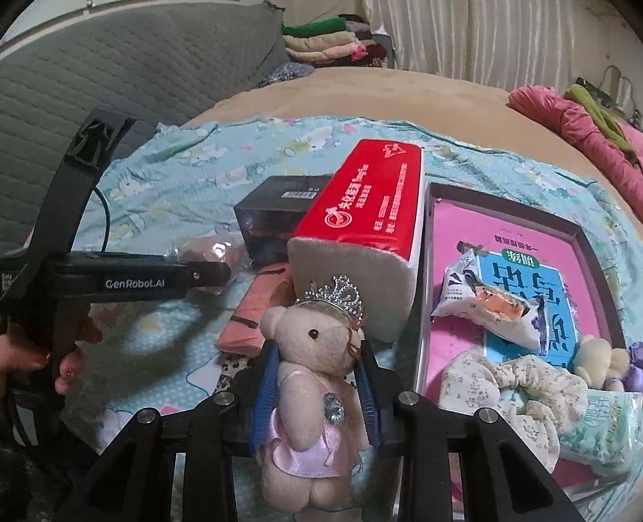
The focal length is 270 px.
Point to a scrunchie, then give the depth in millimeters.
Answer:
(497, 380), 126 millimeters

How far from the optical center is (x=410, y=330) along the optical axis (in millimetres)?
193

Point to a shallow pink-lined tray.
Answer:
(592, 259)

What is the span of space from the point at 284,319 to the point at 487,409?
0.092m

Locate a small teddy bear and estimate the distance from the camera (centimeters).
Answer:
(311,371), 10.6 centimeters

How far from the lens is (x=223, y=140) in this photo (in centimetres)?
53.6

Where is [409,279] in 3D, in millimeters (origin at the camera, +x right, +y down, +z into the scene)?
(48, 10, 140)

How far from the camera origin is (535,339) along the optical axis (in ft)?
0.472

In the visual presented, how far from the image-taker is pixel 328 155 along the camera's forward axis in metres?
0.423

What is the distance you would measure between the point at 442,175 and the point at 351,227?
29.1 centimetres

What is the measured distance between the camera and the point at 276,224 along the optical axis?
221mm

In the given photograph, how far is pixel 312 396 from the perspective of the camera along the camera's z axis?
94 mm

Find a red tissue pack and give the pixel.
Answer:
(367, 212)

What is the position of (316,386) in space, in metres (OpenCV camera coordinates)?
(-0.002, 0.050, 0.099)

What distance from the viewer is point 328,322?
0.372ft

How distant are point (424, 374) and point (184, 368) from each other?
18.1 centimetres

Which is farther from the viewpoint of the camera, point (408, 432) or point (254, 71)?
point (254, 71)

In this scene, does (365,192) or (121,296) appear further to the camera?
(365,192)

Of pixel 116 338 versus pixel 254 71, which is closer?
pixel 116 338

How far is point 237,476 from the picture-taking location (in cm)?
12.4

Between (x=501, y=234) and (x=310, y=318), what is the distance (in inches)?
9.95
